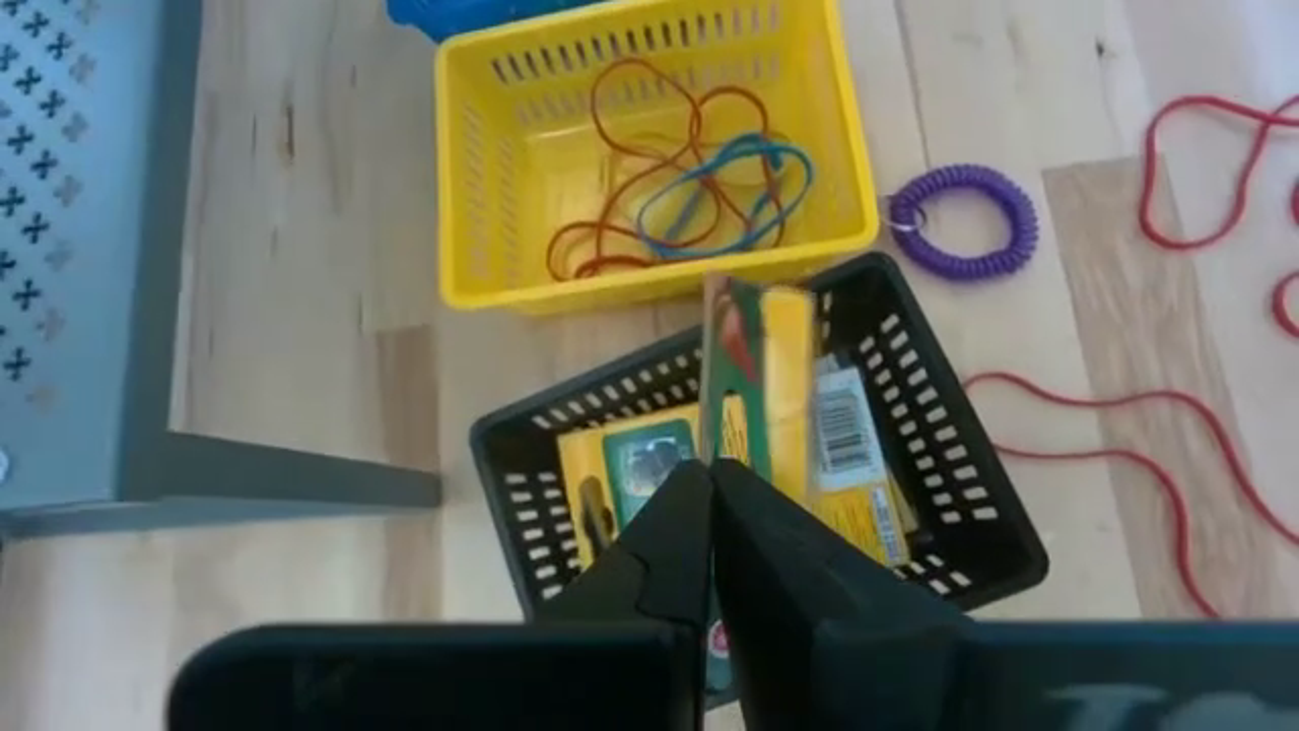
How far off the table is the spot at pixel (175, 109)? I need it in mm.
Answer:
It's 146 millimeters up.
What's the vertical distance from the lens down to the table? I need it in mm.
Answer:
The camera is at 267 millimeters.
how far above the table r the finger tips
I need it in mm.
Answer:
The tips are 156 millimeters up.
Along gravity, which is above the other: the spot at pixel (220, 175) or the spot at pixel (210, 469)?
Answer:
The spot at pixel (210, 469) is higher.
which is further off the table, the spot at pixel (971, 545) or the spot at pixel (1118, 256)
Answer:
The spot at pixel (971, 545) is higher.
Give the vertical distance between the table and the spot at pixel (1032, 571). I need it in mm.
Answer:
It's 55 millimeters up.
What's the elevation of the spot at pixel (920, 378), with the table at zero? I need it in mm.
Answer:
It's 43 millimeters up.
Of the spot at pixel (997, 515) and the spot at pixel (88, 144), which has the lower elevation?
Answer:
The spot at pixel (997, 515) is lower.
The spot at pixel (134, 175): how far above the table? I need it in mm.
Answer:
It's 153 millimeters up.
